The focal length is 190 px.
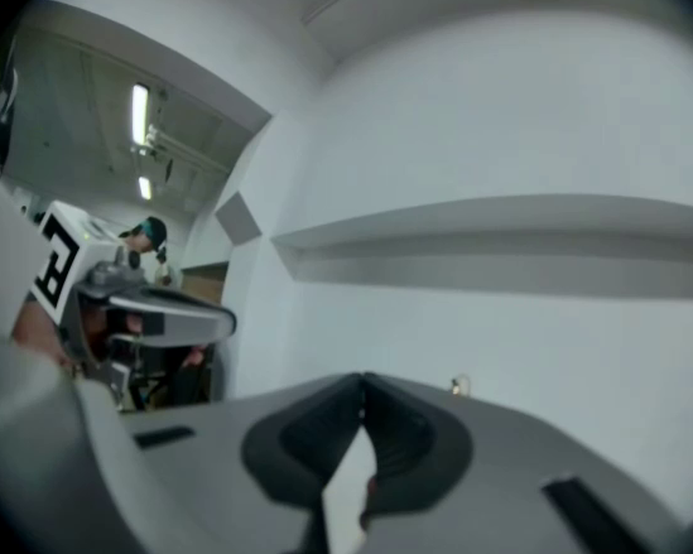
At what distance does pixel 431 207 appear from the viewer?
13.58 inches

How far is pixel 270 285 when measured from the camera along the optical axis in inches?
29.07

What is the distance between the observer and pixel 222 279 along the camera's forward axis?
5.375 ft

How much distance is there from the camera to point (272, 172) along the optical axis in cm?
72.5

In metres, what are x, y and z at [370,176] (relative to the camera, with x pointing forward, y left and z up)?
(0.460, -0.059, 0.264)

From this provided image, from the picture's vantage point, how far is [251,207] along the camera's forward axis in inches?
26.52

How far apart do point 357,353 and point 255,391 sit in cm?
48.1

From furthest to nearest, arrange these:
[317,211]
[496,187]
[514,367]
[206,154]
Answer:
1. [206,154]
2. [317,211]
3. [514,367]
4. [496,187]

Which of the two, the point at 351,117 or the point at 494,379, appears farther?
the point at 351,117

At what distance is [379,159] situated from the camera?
17.92 inches

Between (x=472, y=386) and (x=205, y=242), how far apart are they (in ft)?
8.940

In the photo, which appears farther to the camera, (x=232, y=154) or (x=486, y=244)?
(x=232, y=154)

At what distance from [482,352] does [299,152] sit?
1042mm

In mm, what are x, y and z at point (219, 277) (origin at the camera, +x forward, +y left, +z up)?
(1753, 1295, 7)

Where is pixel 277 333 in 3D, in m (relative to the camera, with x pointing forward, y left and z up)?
(0.752, 0.291, -0.234)

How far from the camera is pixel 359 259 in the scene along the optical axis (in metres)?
0.626

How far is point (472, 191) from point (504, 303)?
0.250m

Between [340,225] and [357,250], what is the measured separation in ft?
0.472

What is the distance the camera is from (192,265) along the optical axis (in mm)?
2414

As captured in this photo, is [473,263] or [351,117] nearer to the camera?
[473,263]

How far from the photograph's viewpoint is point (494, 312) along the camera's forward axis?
1.130 feet

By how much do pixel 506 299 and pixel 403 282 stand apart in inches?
10.35

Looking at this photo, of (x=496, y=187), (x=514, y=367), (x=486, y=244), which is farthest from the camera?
(x=486, y=244)
